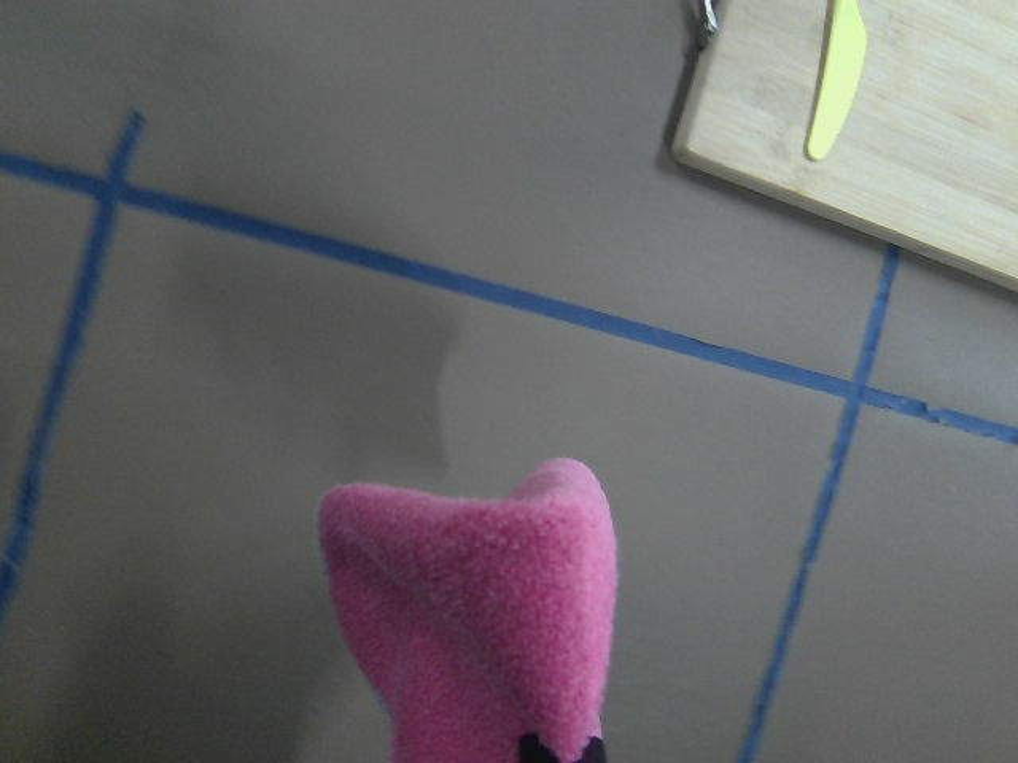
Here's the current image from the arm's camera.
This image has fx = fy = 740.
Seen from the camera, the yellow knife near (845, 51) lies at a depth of 383 millimetres.
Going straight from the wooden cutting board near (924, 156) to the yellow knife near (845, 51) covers 73 millimetres.
